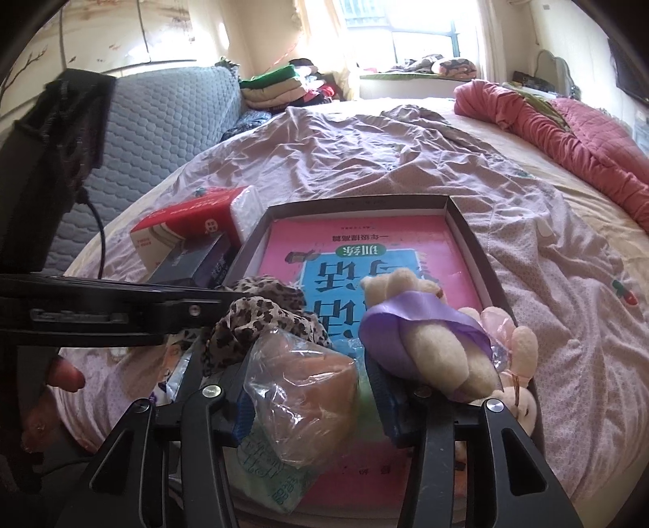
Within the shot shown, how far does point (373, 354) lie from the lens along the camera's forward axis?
90 millimetres

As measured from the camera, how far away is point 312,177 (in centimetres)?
44.8

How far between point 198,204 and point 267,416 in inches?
10.20

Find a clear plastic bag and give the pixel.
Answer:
[300, 382]

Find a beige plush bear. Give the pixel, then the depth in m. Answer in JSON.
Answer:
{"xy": [438, 345], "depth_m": 0.071}

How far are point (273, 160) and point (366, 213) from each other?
350mm

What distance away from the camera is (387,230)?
0.880 ft

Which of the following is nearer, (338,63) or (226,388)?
(226,388)

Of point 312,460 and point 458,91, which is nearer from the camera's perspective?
point 312,460

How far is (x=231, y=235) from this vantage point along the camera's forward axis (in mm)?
241

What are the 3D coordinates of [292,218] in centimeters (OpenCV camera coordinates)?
(-3.4, -7.4, 30.3)

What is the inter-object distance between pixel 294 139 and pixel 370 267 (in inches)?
22.70

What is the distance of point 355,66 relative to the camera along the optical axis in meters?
1.831

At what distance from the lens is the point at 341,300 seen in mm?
212

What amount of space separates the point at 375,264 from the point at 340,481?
7.29 inches

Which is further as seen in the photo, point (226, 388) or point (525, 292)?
point (525, 292)

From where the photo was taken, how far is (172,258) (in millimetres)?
222

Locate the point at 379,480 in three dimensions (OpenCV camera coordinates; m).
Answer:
(0.034, 0.116, 0.106)

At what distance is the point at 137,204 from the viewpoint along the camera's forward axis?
0.619 meters
